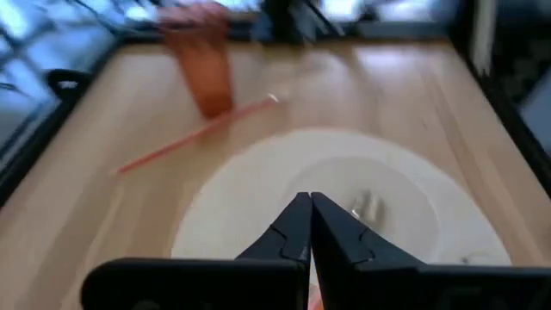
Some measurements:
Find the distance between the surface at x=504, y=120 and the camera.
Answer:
Looks like 417 mm.
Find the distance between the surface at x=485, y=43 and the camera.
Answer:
Looks like 475 mm.
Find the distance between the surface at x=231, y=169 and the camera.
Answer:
Looks like 389 mm.
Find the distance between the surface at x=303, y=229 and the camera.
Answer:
Looks like 72 mm.
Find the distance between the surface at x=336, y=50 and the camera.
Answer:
Looks like 560 mm.
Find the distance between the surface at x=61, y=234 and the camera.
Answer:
Looks like 344 mm.
